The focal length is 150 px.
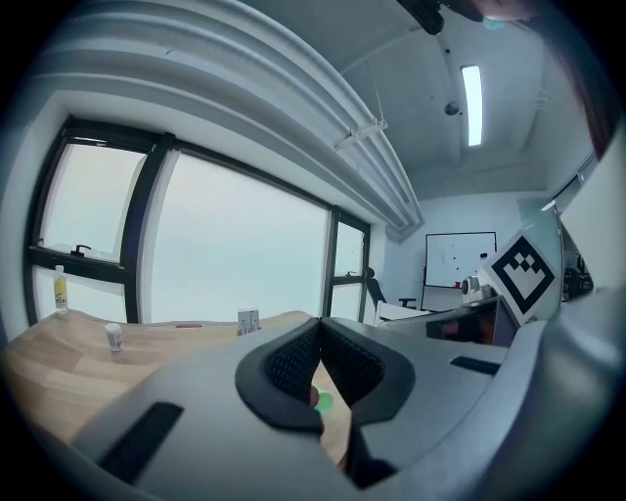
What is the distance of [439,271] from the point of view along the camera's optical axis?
6.702 ft

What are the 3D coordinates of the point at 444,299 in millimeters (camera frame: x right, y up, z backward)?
(2157, -887, -1911)

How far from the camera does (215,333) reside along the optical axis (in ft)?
1.687

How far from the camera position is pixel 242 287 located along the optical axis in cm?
103.3

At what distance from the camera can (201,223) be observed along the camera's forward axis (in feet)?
2.768

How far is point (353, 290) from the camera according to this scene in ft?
6.975

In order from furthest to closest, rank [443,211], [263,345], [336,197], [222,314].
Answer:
[443,211]
[336,197]
[222,314]
[263,345]

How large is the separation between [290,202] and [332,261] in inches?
31.05

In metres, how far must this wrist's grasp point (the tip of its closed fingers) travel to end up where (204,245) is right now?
1.059

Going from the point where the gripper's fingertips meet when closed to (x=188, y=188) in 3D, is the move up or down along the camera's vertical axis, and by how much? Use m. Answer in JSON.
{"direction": "up", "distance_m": 0.441}

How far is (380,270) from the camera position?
2146 mm

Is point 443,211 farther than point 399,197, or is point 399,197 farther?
point 443,211

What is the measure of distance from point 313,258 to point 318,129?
3.853 feet

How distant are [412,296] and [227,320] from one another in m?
2.965

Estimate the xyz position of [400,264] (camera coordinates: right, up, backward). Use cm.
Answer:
(173.8, -36.5, -274.2)

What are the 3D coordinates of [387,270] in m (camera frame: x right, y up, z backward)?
(1.193, -0.390, -2.256)

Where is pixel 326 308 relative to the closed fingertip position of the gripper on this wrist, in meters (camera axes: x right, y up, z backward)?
(0.120, -0.643, -1.470)

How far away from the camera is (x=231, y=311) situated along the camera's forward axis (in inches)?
37.86

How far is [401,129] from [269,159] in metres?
2.353

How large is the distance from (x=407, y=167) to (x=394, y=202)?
67.39 inches

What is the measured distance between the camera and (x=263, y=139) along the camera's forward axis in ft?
2.617

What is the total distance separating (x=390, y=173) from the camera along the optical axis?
1.351 metres

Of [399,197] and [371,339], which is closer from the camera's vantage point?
[371,339]

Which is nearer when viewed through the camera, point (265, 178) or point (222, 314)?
point (222, 314)

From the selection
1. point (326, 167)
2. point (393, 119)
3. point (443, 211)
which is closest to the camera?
point (326, 167)

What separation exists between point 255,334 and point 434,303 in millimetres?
2981

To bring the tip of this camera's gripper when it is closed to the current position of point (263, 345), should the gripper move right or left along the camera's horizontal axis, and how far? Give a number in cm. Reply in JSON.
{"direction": "left", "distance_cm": 3.5}
